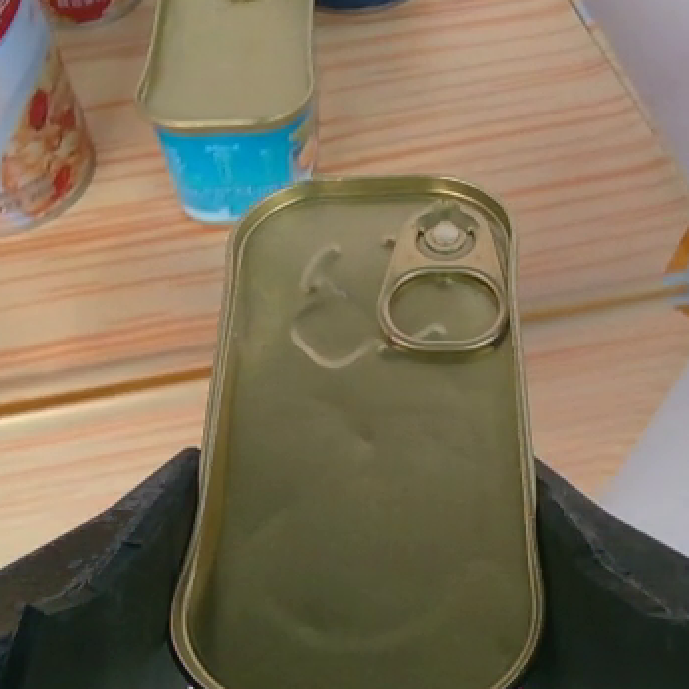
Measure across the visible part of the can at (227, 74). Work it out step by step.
True span ≈ 5.5 cm
Endpoints: (144, 74), (313, 74)
Span in the image = 313 − 144 = 169 px
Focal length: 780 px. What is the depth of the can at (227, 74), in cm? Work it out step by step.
Distance = focal length × true span / span in the image = 780 × 5.5 / 169 = 25.4 cm
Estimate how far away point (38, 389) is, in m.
0.234
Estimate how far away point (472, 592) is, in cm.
11.2
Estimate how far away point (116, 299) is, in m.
0.256
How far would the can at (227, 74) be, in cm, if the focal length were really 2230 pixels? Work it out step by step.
Distance = focal length × true span / span in the image = 2230 × 5.5 / 169 = 72.6 cm
